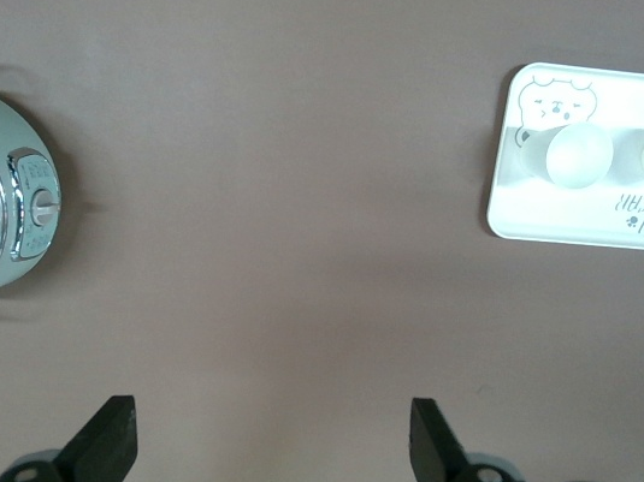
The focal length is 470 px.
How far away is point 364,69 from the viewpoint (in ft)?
1.887

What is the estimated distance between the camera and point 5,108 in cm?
50.8

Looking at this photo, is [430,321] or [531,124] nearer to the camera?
[531,124]

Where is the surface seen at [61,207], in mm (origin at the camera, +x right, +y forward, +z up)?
(-332, 579, 43)

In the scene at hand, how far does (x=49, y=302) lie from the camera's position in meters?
0.603

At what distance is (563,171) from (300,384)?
43.2cm

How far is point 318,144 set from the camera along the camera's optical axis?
59.0 centimetres

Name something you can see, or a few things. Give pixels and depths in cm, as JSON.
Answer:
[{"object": "tray", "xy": [569, 226], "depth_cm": 63.4}]

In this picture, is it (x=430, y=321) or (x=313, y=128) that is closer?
(x=313, y=128)

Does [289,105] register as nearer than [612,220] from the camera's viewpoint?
Yes

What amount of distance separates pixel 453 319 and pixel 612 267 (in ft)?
0.760

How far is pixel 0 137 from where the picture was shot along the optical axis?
46.9 centimetres

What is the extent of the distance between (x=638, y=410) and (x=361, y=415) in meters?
0.421

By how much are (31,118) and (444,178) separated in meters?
0.521

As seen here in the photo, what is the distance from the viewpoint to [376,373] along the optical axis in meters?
0.664

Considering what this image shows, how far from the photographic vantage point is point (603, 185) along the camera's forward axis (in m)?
0.629

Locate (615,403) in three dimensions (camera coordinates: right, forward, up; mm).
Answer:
(439, 708, -244)

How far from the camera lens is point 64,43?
1.768 ft
